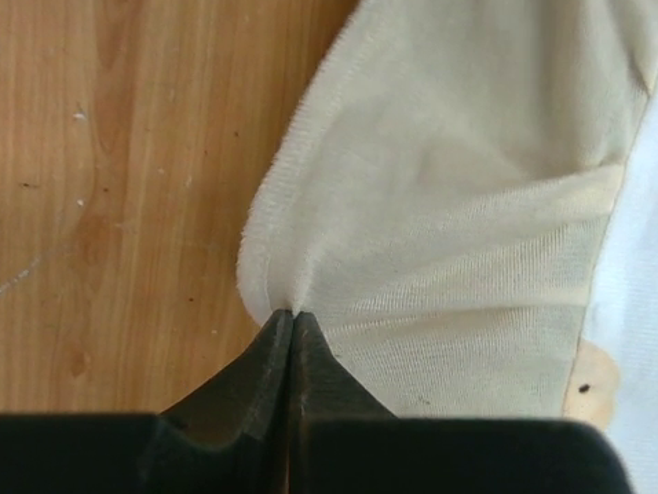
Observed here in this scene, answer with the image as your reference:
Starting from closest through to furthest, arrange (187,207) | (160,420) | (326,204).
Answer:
1. (160,420)
2. (326,204)
3. (187,207)

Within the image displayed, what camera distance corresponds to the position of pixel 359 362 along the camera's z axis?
0.526 ft

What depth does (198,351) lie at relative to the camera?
9.16 inches

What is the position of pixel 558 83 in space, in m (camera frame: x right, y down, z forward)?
(0.068, -0.049, 0.160)

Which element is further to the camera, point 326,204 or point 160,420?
point 326,204

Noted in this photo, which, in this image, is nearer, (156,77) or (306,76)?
(156,77)

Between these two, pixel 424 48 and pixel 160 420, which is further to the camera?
pixel 424 48

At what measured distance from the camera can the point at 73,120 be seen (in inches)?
6.89

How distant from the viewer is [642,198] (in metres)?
0.170

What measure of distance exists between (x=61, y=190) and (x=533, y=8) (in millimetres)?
161

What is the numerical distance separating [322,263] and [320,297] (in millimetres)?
10

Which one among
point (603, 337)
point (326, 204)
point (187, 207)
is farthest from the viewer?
point (187, 207)

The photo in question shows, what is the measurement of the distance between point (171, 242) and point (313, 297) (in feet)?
0.267

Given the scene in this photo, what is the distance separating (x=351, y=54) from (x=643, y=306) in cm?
12.6

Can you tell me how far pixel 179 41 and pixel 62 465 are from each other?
184 mm

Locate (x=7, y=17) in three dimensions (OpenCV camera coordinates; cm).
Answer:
(-9.5, -6.8, 15.6)

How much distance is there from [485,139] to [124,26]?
4.85 inches

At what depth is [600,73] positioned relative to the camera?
0.513 ft

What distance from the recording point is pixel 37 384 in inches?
7.59

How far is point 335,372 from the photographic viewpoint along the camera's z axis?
98mm

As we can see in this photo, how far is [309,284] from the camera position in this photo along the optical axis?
15.4 cm

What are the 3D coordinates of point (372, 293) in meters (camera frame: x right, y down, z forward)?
(0.013, 0.014, 0.158)

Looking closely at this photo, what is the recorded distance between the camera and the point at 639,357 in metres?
0.181
